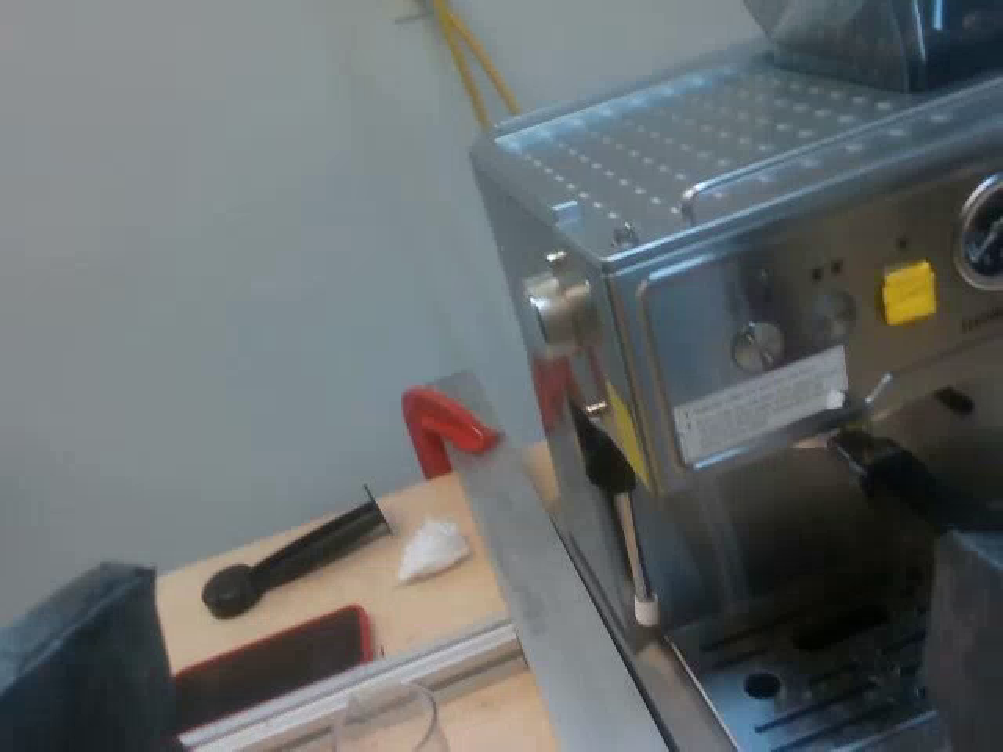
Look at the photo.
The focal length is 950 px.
Question: What would the coordinates of the red clamp be in the camera's reference frame (x right, y down, z forward), in cm?
Answer: (-5.7, 2.0, 80.5)

Question: Give the dark handle's coordinates in the camera frame, in cm, with axes x right, y down, z forward.
Answer: (15.4, 2.8, 38.4)

Question: Give three numbers, x, y, z, in cm: the position of the metal bar relative to the camera, with axes x right, y down, z forward.
Answer: (-0.3, 9.5, 67.5)

Question: Report x, y, z in cm for the white scrap, relative to the camera, with axes x right, y down, z forward.
Answer: (-6.3, 11.4, 72.6)

Question: Suppose the camera sits at the origin with axes x right, y down, z forward. Where, in cm, is the yellow button?
Answer: (14.4, -3.9, 34.8)

